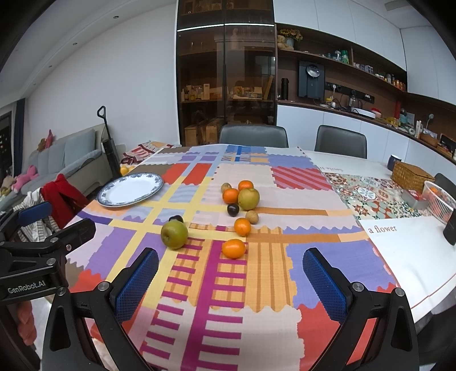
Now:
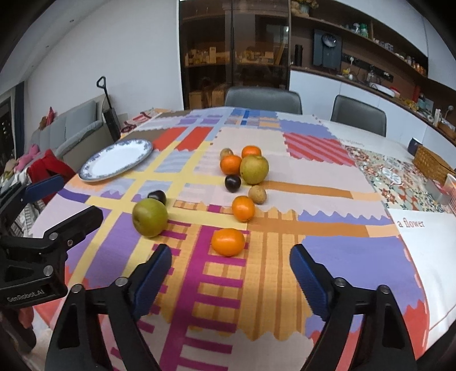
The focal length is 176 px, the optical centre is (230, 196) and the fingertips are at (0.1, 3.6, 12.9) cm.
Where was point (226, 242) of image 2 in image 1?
[233, 248]
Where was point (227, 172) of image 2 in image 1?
[228, 202]
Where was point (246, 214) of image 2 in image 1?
[244, 230]
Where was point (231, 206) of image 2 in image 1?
[233, 226]
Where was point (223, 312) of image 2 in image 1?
[234, 295]
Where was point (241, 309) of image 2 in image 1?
[246, 292]
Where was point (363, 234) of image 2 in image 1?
[335, 240]
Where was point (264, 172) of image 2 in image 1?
[256, 200]
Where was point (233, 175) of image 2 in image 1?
[233, 203]
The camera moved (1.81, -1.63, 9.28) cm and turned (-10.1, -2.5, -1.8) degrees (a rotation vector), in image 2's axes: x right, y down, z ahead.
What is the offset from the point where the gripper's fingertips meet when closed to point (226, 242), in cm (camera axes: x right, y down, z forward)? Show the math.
Same point in image 1: (233, 248)
Lens distortion: small
Without the rotation = (233, 248) rotated by (10.1, 2.5, 1.8) degrees = (239, 216)
Disparity in y = 216 - 242 = -26 px
Pixels from centre = 216 - 196 = 20 px
Depth = (focal length * move down - pixels from centre * move ahead) / disparity = (176 * (-1.63) - 20 * 9.28) / (-26) = (-286.88 - 185.6) / (-26) = -472.48 / (-26) = 18.2 cm
Right of the camera = (x - centre x) * depth / focal length = (226 - 230) * 18.2 / 176 = -0.4 cm
Down from the camera = (y - centre y) * depth / focal length = (242 - 196) * 18.2 / 176 = 4.8 cm
Offset = (right, down, depth) - fingertips = (-0.4, 4.8, 18.2) - (0.1, 3.6, 12.9) = (-0.5, 1.2, 5.3) cm
Between the fingers? no
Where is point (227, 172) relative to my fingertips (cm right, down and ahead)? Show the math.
Same point in image 1: (228, 202)
Lens distortion: small
Without the rotation = (228, 202) rotated by (10.1, 2.5, 1.8) degrees = (236, 171)
Disparity in x = 236 - 227 = 9 px, too small to triangulate
Depth ≈ 30.1 cm
Right of the camera = (x - centre x) * depth / focal length = (227 - 230) * 30.1 / 176 = -0.5 cm
Down from the camera = (y - centre y) * depth / focal length = (172 - 196) * 30.1 / 176 = -4.1 cm
Offset = (right, down, depth) - fingertips = (-0.5, -4.1, 30.1) - (0.1, 3.6, 12.9) = (-0.6, -7.7, 17.2) cm
Between the fingers? no
